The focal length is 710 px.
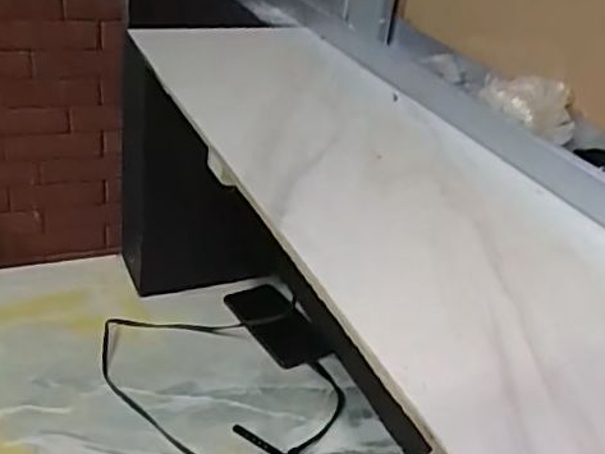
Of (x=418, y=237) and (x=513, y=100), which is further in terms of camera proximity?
(x=513, y=100)

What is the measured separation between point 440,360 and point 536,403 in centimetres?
5.9

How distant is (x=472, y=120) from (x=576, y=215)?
0.499ft

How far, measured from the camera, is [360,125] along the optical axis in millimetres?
701

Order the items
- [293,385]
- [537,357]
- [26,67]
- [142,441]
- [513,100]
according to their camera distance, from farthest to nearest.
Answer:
[26,67], [293,385], [142,441], [513,100], [537,357]

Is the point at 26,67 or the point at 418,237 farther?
the point at 26,67

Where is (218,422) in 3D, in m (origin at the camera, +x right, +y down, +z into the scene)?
(-0.089, 0.207, 0.747)

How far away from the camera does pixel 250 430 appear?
74.7 cm

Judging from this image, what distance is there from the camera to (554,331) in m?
0.426

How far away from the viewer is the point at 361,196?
561 millimetres

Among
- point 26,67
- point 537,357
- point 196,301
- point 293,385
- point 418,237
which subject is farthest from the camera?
point 26,67

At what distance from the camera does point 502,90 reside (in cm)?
64.4

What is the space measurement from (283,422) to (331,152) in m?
0.316

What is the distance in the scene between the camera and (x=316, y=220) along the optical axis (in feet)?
1.684

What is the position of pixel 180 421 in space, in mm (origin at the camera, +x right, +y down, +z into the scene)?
(-129, 206, 749)

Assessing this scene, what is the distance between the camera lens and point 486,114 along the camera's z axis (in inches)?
25.73

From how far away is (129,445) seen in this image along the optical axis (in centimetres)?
70.8

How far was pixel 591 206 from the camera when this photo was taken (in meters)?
0.548

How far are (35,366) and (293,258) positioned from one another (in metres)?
0.454

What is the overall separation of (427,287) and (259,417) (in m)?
0.360

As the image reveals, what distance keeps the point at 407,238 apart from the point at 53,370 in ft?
1.542

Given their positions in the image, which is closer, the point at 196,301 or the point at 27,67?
the point at 196,301

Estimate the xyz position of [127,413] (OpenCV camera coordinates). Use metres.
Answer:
(-0.186, 0.198, 0.746)
